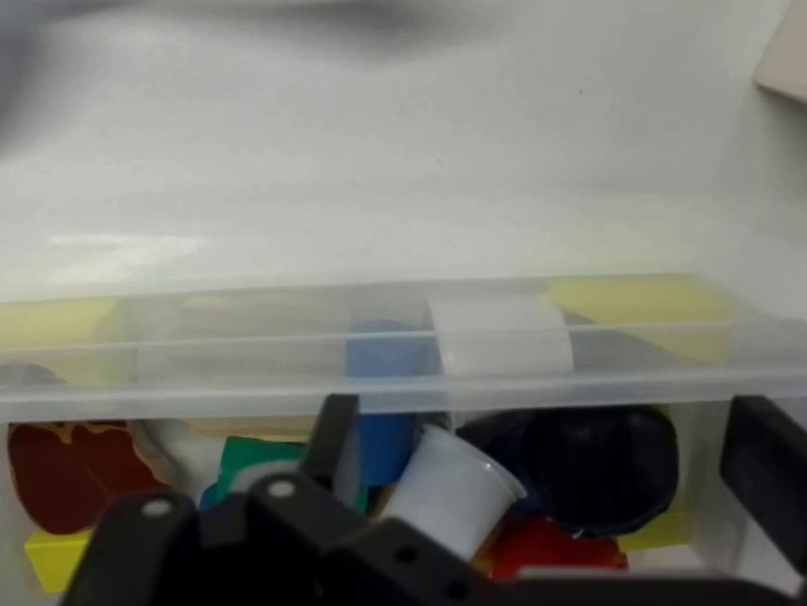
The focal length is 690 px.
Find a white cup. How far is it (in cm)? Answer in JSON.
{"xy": [455, 493], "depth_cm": 26.4}
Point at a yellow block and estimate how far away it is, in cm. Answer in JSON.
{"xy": [54, 550], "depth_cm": 28.1}
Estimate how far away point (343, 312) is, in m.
0.24
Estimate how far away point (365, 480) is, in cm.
26.7
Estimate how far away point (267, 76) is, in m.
0.23
